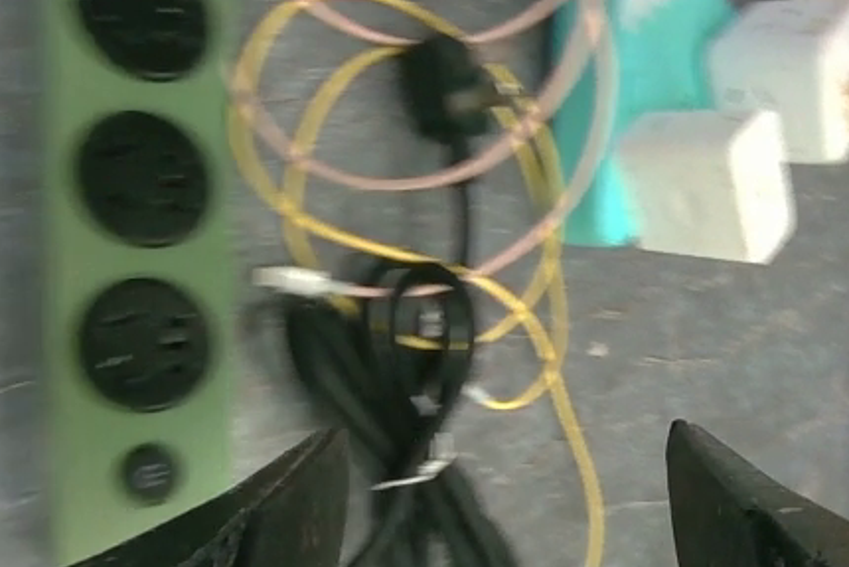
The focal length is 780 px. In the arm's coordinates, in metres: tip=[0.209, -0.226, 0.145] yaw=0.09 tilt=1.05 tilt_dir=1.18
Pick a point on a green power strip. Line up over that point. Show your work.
Green power strip: at (139, 368)
Going straight down, the gripper lands at: (249, 409)
Offset right in the image ≈ -0.041 m
Offset up in the image ≈ 0.015 m
Image right, in the arm's axes = (cos(yaw), sin(yaw)) = (cos(0.09), sin(0.09)) = (0.996, 0.090)
Image up, in the arm's axes = (-sin(yaw), cos(yaw)) = (-0.090, 0.996)
Move = offset right × image right + offset up × image up = -0.041 × (0.996, 0.090) + 0.015 × (-0.090, 0.996) = (-0.042, 0.011) m
Target = tip + move = (0.209, -0.226) + (-0.042, 0.011) = (0.167, -0.215) m
Length of the move = √((-0.042)² + 0.011²) = 0.043 m
Lined up to begin with (within 0.02 m)? 0.043 ≥ 0.02, so no
